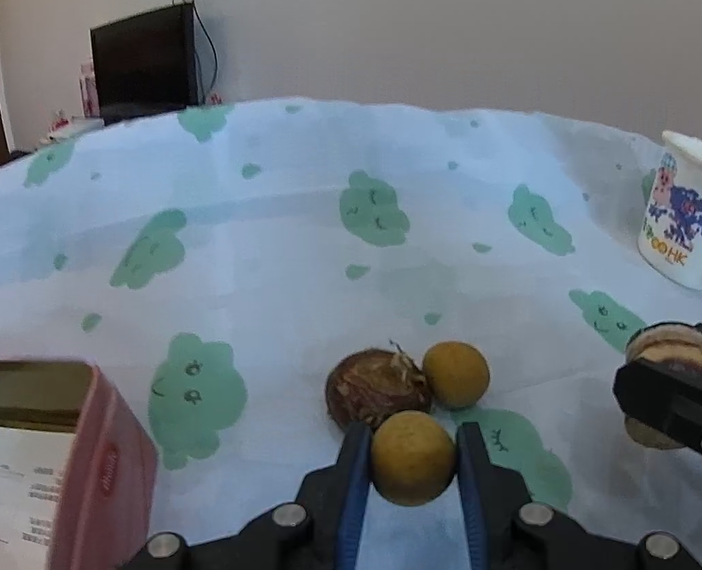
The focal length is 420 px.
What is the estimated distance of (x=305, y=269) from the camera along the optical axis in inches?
9.01

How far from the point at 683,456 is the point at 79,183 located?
15.59 inches

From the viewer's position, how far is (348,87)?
1285 mm

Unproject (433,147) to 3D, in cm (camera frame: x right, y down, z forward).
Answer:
(5.7, -10.1, 29.0)

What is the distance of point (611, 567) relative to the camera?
5.3 cm

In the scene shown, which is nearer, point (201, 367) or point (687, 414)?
point (687, 414)

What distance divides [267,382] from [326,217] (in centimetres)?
12.8

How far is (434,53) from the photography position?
1.10 metres

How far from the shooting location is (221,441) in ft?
0.48

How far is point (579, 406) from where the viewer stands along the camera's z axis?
156 millimetres

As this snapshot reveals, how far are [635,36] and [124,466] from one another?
1.28 m

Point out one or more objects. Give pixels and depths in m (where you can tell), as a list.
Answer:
- pink tin box (104, 477): 0.099 m
- dark brown water chestnut (377, 386)
- small round yellow-brown fruit (414, 467): 0.099 m
- cloud-patterned tablecloth (287, 244): 0.245 m

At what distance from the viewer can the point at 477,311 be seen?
20.5 centimetres

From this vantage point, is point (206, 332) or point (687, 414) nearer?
point (687, 414)

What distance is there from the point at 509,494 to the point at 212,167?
0.868 feet

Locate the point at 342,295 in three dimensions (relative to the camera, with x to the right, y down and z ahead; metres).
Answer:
(-0.005, 0.005, 0.213)

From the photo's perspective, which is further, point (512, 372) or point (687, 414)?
point (512, 372)

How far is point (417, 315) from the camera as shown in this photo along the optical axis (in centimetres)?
20.3
